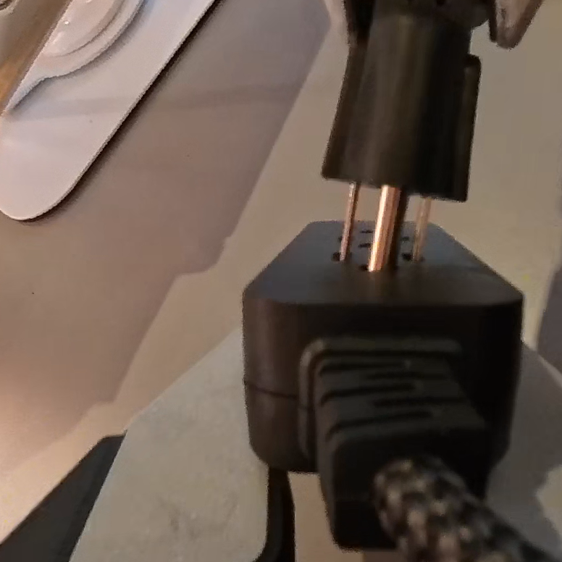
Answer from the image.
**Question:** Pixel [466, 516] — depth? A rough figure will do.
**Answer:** 0.05 metres

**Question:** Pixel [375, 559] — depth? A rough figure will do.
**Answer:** 0.15 metres

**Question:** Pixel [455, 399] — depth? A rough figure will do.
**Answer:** 0.06 metres

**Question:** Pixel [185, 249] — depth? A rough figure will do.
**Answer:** 0.25 metres

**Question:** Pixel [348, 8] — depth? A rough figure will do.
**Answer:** 0.11 metres

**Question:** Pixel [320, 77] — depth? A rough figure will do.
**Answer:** 0.26 metres

